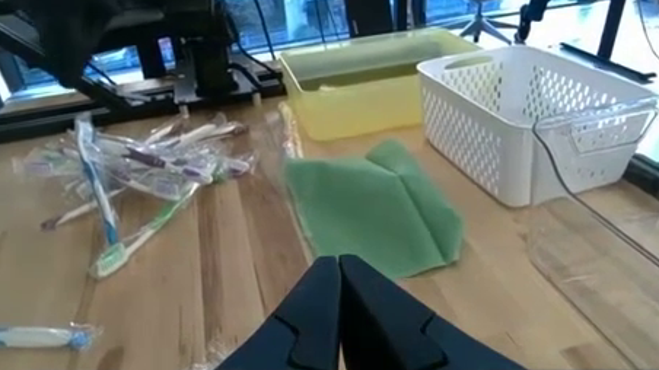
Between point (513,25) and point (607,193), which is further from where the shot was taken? Point (513,25)
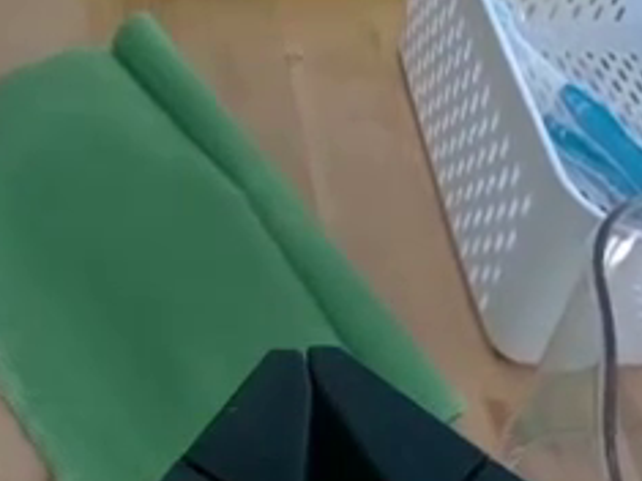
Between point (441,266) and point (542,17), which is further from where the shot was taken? Point (542,17)
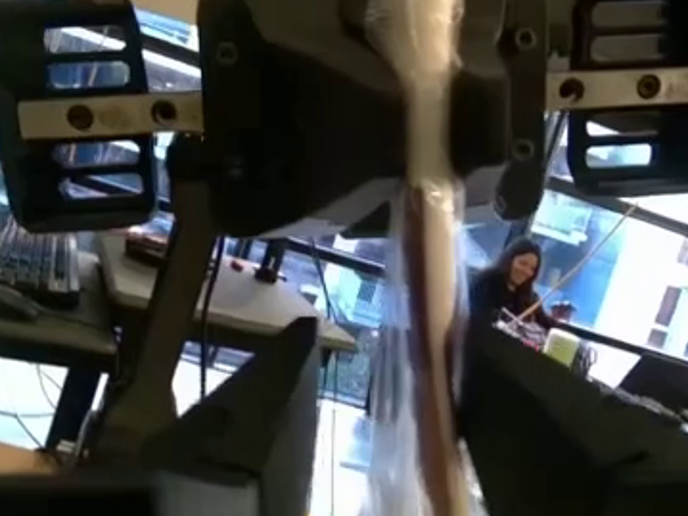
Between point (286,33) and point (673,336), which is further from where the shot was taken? Point (673,336)
